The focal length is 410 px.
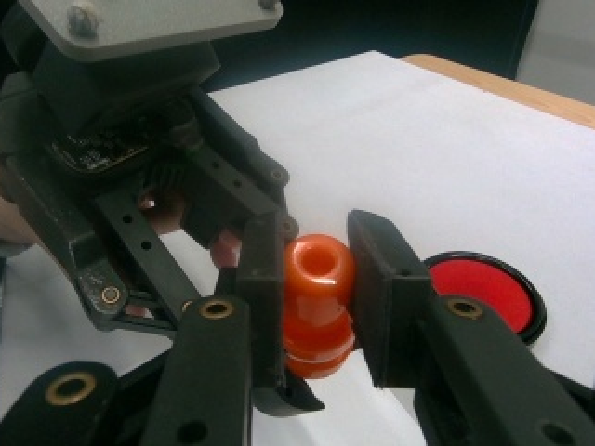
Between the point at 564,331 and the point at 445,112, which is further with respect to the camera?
the point at 445,112

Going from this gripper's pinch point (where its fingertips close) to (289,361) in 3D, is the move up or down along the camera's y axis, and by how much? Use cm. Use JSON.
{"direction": "down", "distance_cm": 2.7}

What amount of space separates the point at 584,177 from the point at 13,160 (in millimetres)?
375

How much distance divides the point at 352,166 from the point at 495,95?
218 millimetres

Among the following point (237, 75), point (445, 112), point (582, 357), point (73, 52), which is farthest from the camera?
point (237, 75)

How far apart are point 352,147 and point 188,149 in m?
0.26

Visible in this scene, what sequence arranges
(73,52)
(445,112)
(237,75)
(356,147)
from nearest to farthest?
(73,52) < (356,147) < (445,112) < (237,75)

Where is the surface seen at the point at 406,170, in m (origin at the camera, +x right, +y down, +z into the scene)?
(0.092, -0.045, 0.347)

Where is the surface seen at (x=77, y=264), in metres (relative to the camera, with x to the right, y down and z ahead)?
(-0.062, 0.012, 0.110)

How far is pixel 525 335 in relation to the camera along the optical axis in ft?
0.66

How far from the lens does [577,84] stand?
146.6 centimetres

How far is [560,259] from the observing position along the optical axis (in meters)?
0.26

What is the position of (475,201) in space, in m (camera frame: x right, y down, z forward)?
(0.132, -0.016, 0.308)

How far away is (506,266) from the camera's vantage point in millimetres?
235

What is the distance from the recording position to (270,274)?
7.5cm

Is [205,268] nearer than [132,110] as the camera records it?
No

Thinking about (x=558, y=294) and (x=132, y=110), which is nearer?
(x=132, y=110)

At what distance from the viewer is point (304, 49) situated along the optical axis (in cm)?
78.1

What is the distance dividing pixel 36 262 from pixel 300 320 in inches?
10.20

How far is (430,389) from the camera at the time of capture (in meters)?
0.07

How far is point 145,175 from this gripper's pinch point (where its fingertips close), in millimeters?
66

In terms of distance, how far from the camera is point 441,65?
1.924 feet

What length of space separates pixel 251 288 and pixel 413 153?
0.32 m

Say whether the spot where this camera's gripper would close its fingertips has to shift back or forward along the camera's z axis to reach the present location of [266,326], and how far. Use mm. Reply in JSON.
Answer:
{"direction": "back", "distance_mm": 38}

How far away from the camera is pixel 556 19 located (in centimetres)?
142.2

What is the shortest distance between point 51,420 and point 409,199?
292 millimetres

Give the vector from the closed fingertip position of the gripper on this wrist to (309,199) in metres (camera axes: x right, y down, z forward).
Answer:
(0.005, -0.025, 0.207)
